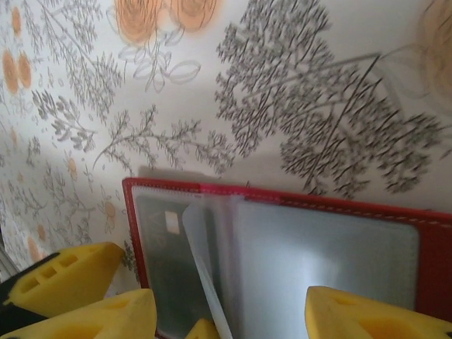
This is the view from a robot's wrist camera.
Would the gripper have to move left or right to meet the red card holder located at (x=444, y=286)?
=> Right
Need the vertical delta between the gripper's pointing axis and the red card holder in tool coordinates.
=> 1.2 cm up
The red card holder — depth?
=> 8.2 cm
